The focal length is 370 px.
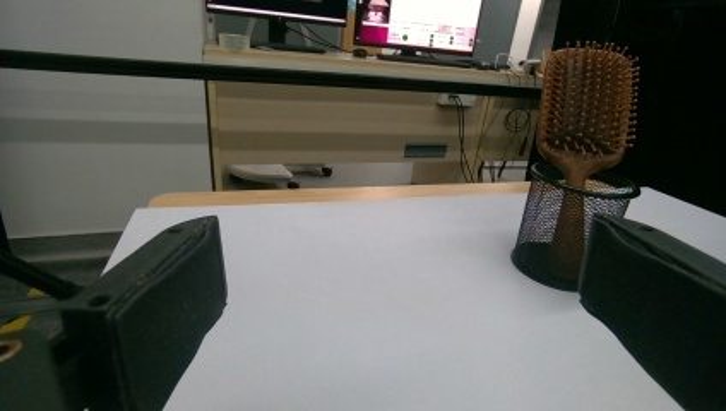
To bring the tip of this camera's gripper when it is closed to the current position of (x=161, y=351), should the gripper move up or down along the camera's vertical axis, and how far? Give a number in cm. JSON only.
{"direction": "down", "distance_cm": 1.8}

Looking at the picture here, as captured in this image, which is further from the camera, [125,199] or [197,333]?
[125,199]

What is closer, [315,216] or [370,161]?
[315,216]

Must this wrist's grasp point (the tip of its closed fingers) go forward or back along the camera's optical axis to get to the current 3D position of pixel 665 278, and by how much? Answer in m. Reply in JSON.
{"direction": "back", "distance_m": 0.044}

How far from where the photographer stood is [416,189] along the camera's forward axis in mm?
595

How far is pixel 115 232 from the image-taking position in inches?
53.63

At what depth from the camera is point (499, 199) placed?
541 millimetres

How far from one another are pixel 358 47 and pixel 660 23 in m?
1.126

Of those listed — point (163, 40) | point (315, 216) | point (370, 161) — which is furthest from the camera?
point (370, 161)

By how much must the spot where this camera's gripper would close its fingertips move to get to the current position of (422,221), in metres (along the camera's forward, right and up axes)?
(0.334, 0.061, -0.012)

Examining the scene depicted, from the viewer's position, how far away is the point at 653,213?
1.780 ft

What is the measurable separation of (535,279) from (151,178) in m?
1.357

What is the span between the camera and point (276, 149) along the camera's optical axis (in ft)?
4.868

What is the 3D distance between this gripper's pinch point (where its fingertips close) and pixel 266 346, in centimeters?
17.5

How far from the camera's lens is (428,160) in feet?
5.645

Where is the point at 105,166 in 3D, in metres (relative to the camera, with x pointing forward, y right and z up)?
(1.263, -0.884, 0.133)

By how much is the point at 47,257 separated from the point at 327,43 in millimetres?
1593

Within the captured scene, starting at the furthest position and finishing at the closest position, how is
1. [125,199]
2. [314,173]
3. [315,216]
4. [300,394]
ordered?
[314,173]
[125,199]
[315,216]
[300,394]

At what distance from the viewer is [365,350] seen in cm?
25.1

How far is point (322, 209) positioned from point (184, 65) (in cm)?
76.3

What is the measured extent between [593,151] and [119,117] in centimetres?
136.3

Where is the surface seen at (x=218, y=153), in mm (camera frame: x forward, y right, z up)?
(1406, -550, 199)

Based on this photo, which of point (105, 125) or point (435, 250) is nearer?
point (435, 250)

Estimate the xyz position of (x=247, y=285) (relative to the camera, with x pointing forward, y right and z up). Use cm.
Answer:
(30.4, -9.5, -6.5)

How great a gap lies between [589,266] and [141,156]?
1470 millimetres

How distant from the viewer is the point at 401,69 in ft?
4.808

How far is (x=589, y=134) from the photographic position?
358 millimetres
